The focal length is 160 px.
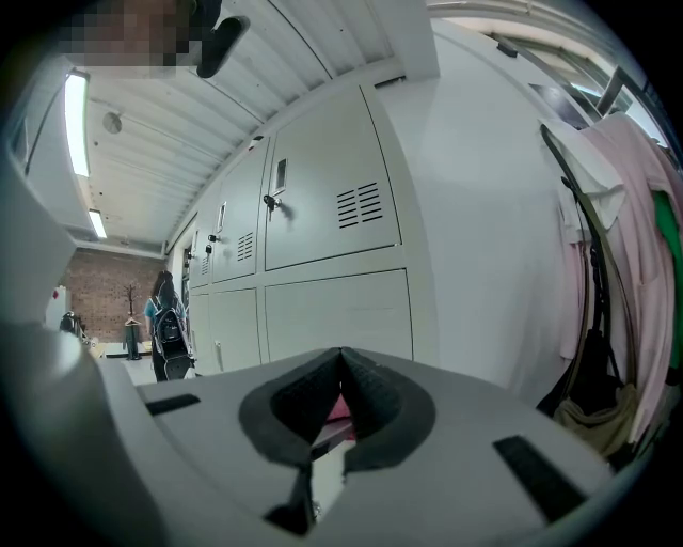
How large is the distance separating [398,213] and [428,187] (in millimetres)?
56

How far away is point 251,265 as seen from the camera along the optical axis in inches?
13.30

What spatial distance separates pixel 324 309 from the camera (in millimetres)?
240

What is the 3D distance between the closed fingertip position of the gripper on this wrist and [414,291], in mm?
127

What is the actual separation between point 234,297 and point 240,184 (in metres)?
0.347

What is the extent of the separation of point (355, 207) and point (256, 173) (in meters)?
0.348

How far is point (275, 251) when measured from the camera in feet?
0.993

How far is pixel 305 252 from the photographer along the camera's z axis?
267 mm

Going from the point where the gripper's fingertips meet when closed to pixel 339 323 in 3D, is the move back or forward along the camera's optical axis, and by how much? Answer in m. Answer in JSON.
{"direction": "forward", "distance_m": 0.120}

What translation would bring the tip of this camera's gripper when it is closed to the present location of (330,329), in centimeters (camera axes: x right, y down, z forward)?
(-1.0, 3.4, 12.6)

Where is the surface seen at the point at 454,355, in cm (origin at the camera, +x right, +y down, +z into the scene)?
(13.3, 10.0, 15.6)

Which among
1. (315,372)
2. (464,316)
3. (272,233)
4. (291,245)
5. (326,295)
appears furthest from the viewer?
(272,233)

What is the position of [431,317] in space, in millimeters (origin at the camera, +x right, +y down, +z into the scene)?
(107, 55, 173)

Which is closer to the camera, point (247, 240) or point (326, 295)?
point (326, 295)

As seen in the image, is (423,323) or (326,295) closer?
(423,323)

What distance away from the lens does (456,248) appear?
16.9 centimetres

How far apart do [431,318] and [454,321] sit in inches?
1.06

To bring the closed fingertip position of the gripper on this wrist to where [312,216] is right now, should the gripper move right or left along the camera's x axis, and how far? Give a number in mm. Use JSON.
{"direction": "left", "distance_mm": 44}

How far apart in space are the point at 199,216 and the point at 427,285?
0.954m

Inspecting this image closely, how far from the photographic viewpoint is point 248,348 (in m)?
0.324

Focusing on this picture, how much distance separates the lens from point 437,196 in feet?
0.601

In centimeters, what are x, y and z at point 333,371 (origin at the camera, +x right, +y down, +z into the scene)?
(-0.5, 6.5, 9.5)

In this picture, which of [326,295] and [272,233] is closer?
[326,295]

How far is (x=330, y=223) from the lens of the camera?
250 millimetres

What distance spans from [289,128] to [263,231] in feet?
0.997

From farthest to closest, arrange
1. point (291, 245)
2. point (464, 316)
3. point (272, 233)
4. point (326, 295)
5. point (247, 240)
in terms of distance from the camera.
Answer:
point (247, 240)
point (272, 233)
point (291, 245)
point (326, 295)
point (464, 316)

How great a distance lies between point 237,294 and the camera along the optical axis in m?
0.357
